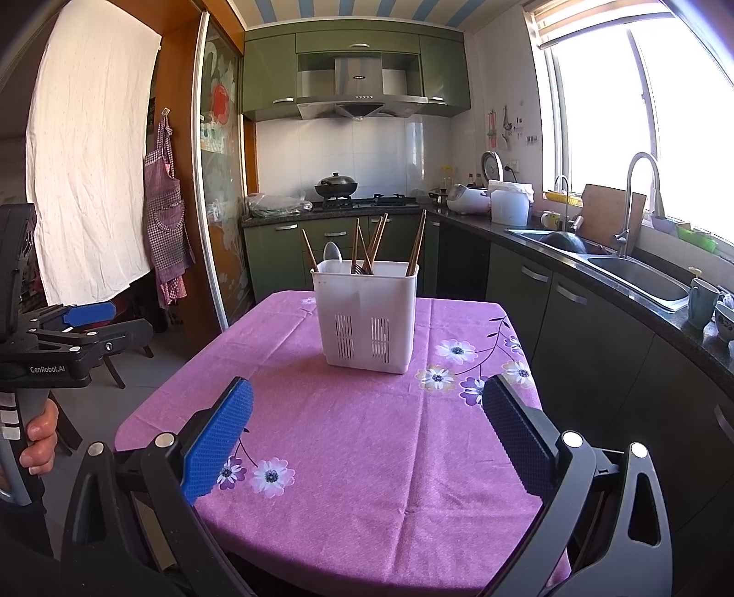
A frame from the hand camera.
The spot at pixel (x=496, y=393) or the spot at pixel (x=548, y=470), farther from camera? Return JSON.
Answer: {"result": "spot at pixel (x=496, y=393)"}
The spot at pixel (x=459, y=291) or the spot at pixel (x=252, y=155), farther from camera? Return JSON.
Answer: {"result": "spot at pixel (x=252, y=155)"}
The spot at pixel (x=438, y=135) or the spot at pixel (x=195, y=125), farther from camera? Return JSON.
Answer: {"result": "spot at pixel (x=438, y=135)"}
